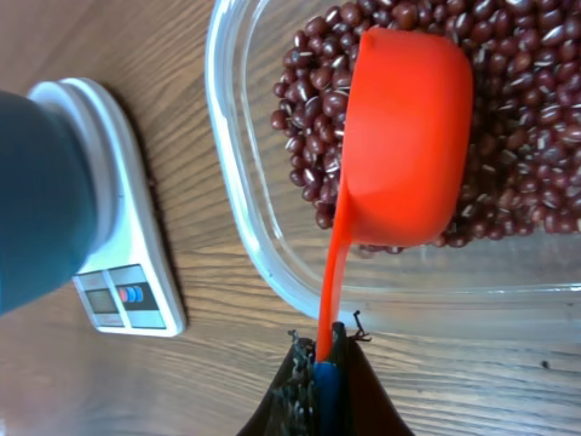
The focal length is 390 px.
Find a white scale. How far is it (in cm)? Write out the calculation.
Location: (124, 280)
Opposite edges: (68, 79), (139, 334)
Apparent size = √((139 − 68)² + (334 − 79)²) = 265 px
Actual size ≈ 21.3 cm
Distance = focal length × actual size / apparent size = 390 × 21.3 / 265 = 31.3 cm
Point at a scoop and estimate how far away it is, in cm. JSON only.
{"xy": [408, 114], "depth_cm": 9.5}
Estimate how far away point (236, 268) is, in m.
0.26
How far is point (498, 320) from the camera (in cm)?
16.2
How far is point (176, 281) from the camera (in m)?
0.31
